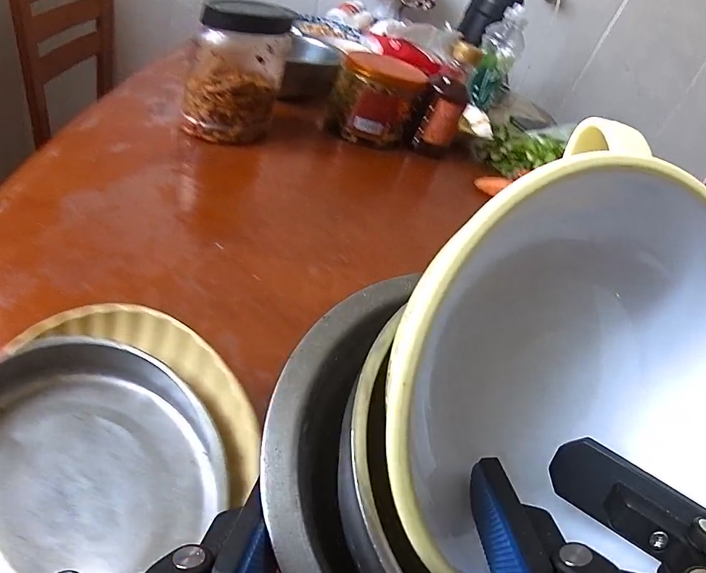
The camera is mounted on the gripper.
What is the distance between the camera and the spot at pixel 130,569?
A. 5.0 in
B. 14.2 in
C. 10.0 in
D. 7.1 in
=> A.
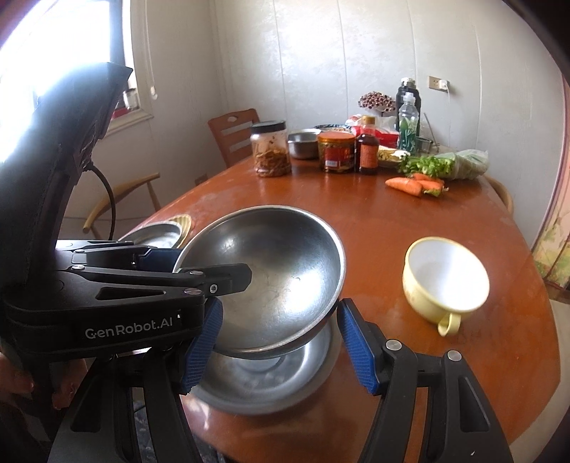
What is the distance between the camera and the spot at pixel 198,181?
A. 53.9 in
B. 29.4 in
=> A.
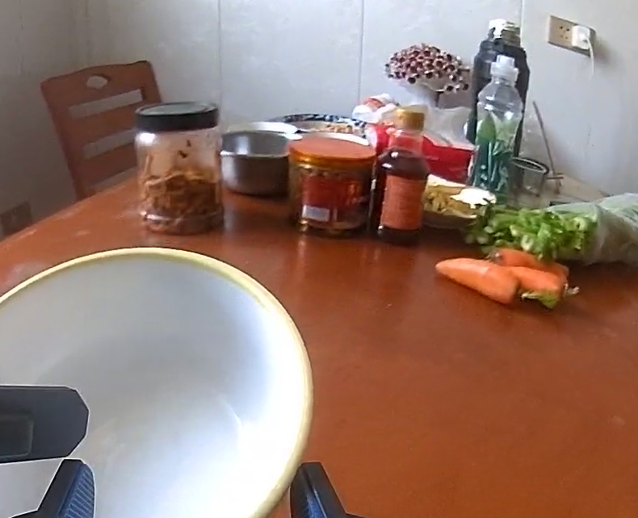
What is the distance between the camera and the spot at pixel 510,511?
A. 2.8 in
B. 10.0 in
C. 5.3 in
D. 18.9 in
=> B.
